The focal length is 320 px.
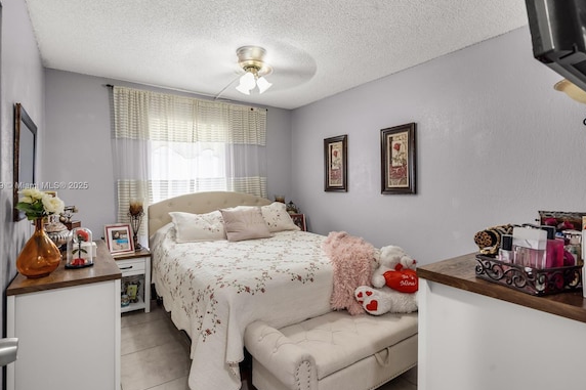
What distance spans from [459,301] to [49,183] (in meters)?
3.53

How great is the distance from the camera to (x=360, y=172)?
12.3 feet

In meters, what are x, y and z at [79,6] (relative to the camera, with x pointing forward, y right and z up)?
(2.02, -1.39, 1.23)

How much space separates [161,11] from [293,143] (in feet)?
9.45

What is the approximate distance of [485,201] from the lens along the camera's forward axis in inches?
103

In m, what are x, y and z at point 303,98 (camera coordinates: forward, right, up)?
(4.21, 0.14, 1.27)

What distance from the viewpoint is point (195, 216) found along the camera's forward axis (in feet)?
11.3

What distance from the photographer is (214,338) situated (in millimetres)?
1909

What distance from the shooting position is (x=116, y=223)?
3425mm

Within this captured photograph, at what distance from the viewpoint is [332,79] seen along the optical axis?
11.4ft

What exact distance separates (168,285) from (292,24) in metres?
2.32

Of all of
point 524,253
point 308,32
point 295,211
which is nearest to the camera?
point 524,253

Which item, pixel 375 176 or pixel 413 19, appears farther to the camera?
pixel 375 176

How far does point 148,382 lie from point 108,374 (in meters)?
0.61

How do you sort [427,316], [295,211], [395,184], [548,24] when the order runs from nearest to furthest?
1. [548,24]
2. [427,316]
3. [395,184]
4. [295,211]

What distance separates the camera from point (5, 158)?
1.42 meters

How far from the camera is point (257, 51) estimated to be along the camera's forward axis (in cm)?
264

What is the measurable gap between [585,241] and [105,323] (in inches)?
74.7

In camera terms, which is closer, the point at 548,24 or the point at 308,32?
the point at 548,24

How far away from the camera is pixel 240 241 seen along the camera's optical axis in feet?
10.9

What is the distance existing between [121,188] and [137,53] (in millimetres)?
1451

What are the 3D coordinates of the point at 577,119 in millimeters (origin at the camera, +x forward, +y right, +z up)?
(2137, 1857, 499)

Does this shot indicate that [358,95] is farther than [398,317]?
Yes
